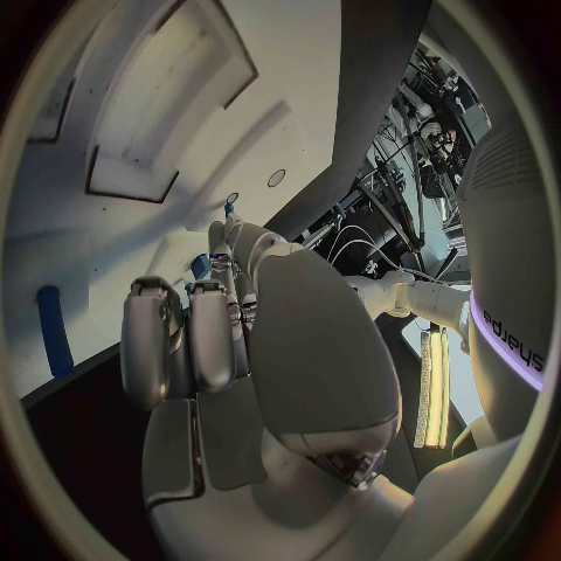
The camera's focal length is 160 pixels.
Question: Kindly provide the distance between pixel (x=298, y=158) and pixel (x=283, y=202). In mm, please. Leave out the unit.
Answer: 83

Question: What's the 3D distance pixel (x=293, y=156) to pixel (x=410, y=351), in mm? Leave out the unit.
Answer: 2647

Question: Find the distance between pixel (x=265, y=185) and pixel (x=147, y=215). In mm, please. Leave out the unit.
Answer: 117

Question: What's the depth of pixel (x=298, y=158) in this frame, in mm? Leave out the unit.
Answer: 155

Question: Let me know the depth of pixel (x=147, y=215). In mm, please. Leave out the unit.
Answer: 84

